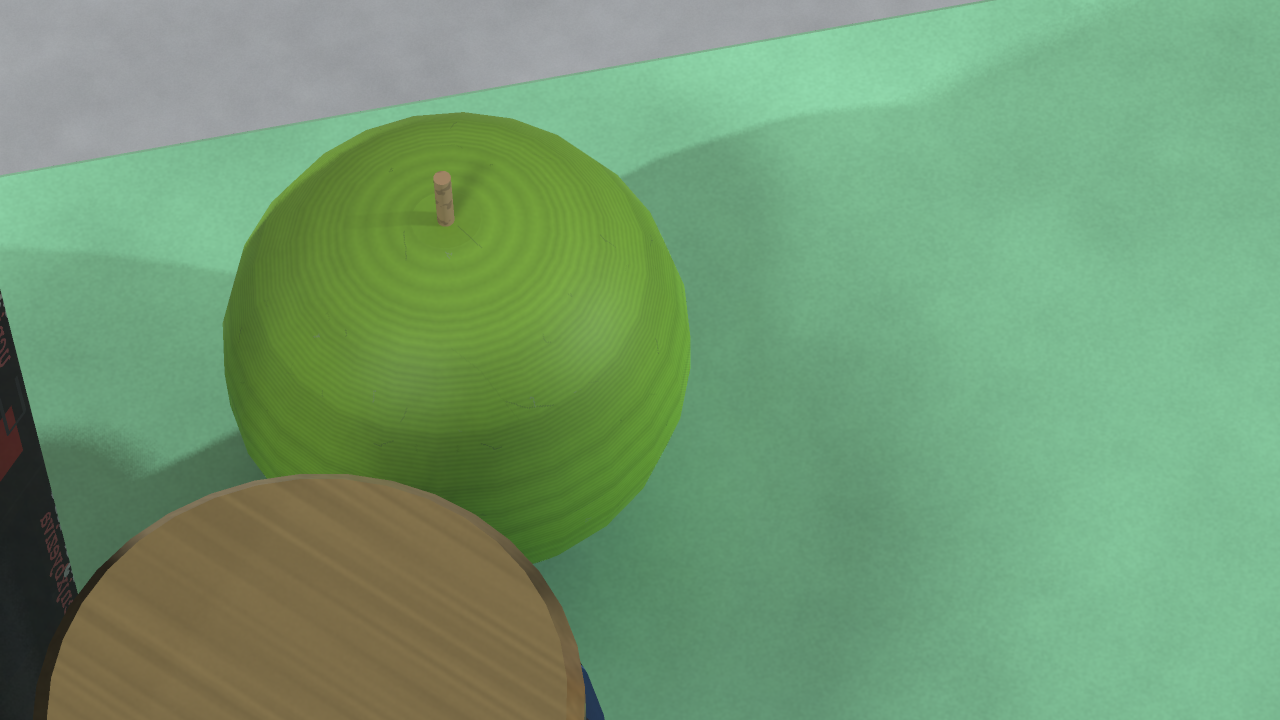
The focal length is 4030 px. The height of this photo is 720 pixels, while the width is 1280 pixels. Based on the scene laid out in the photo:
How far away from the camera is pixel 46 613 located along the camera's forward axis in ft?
1.787

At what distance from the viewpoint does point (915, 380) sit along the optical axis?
0.643 m

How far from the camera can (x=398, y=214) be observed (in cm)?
58.3

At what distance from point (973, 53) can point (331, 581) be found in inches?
9.40

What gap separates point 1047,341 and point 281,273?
0.435ft

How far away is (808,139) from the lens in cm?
67.1

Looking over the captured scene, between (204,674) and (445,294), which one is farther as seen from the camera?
(445,294)

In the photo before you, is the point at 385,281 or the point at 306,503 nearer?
the point at 306,503

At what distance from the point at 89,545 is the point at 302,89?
1.161 metres

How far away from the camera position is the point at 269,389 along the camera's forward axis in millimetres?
587

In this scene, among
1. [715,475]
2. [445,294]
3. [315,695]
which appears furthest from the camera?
[715,475]

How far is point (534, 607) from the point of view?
472mm

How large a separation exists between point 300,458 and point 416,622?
120 mm

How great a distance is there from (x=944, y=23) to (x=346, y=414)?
0.509ft

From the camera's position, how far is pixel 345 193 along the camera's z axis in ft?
1.931

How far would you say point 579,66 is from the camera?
1783 millimetres

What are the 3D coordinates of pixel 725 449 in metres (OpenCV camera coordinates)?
(0.014, 0.014, 0.637)

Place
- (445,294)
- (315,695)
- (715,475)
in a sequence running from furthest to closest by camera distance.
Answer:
1. (715,475)
2. (445,294)
3. (315,695)

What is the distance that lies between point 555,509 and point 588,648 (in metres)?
0.037

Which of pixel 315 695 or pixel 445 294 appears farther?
pixel 445 294

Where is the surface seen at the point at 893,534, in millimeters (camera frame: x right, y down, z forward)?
(40, 27, 627)

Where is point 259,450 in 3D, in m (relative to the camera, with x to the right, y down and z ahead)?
(-0.056, 0.013, 0.597)

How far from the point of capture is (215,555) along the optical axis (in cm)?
47.7
